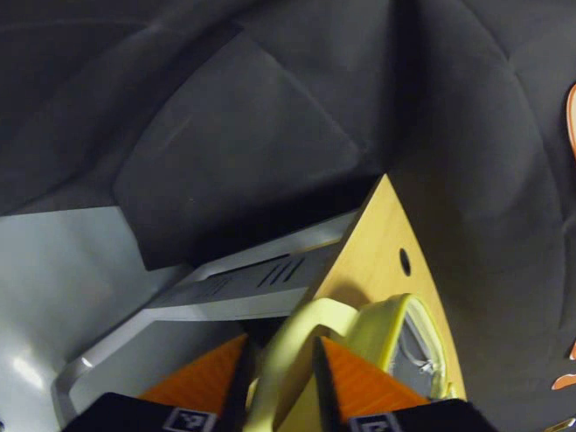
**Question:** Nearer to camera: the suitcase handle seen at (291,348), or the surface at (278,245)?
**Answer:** The suitcase handle seen at (291,348), it seems.

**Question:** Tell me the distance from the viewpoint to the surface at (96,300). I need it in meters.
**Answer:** The surface at (96,300) sits about 0.639 meters away.

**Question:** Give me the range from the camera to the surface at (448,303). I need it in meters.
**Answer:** About 0.607 meters.

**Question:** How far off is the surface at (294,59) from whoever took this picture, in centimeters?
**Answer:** Somewhere near 44.4 centimeters.

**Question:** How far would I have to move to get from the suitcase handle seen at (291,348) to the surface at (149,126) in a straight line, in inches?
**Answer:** My estimate is 22.9 inches.

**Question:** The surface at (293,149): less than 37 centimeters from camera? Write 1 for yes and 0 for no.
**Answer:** 0

